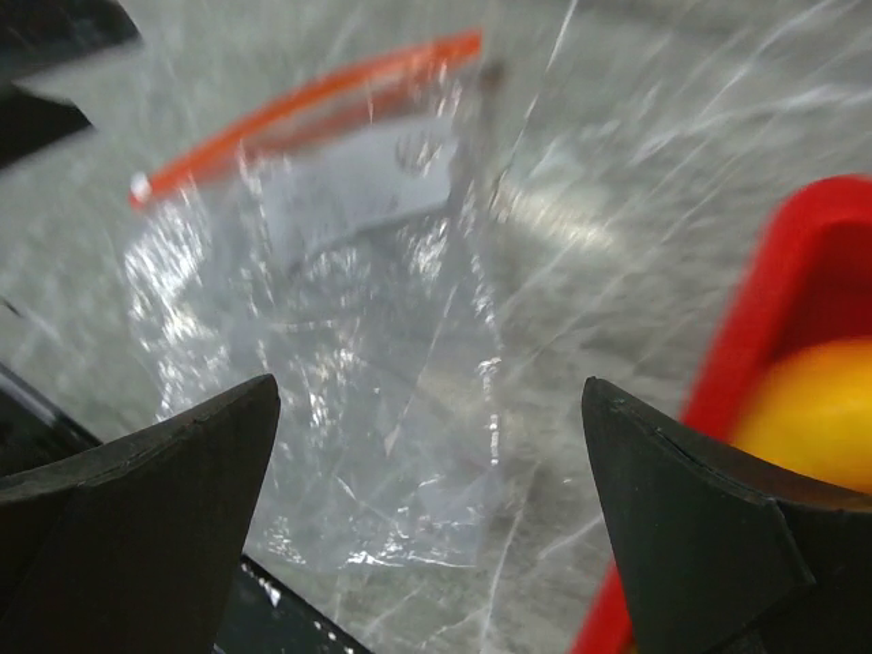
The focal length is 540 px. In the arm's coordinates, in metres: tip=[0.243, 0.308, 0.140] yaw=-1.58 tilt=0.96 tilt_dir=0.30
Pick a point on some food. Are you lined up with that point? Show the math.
Food: pixel (807, 421)
Spot straight below the gripper: (542, 365)
Error right in the picture ≈ 0.102 m
Error up in the picture ≈ -0.013 m
Picture right, in the arm's axes = (cos(yaw), sin(yaw)) = (cos(-1.58), sin(-1.58)) = (-0.009, -1.000)
Picture up, in the arm's axes = (-sin(yaw), cos(yaw)) = (1.000, -0.009)
Move = error right × picture right + error up × picture up = 0.102 × (-0.009, -1.000) + (-0.013) × (1.000, -0.009) = (-0.014, -0.102) m
Goal = tip + move = (0.243, 0.308) + (-0.014, -0.102) = (0.229, 0.206) m
Distance to move = √((-0.014)² + (-0.102)²) = 0.103 m
Lined up (within 0.02 m)? 0.103 ≥ 0.02, so no
